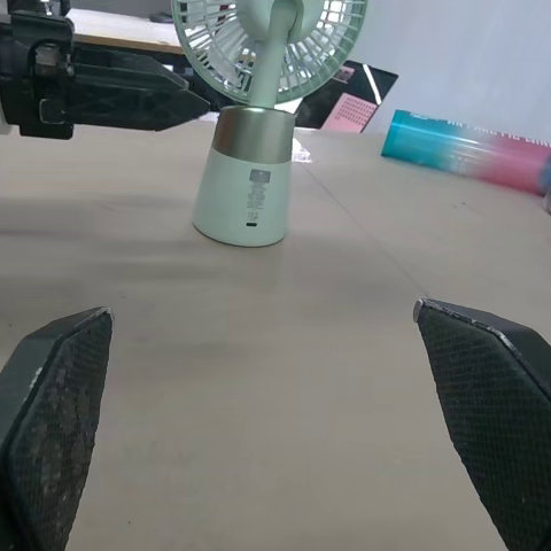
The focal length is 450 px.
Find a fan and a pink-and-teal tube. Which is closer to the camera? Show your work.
Fan: pixel (265, 52), depth ≈ 29.7 cm
Pink-and-teal tube: pixel (505, 160), depth ≈ 57.4 cm
Comparison: 29.7 < 57.4
Answer: fan
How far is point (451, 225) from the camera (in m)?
0.442
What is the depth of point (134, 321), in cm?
25.3
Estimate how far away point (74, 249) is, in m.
0.311
